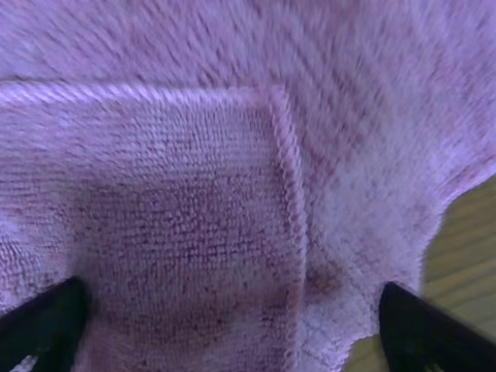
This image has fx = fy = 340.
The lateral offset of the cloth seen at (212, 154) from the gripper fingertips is 0.005 m to the left.
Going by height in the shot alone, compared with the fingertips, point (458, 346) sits lower.
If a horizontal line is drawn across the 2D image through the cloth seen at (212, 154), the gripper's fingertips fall below it.
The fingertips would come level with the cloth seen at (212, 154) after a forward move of 0.031 m.
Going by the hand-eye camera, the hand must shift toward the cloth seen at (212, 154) up.
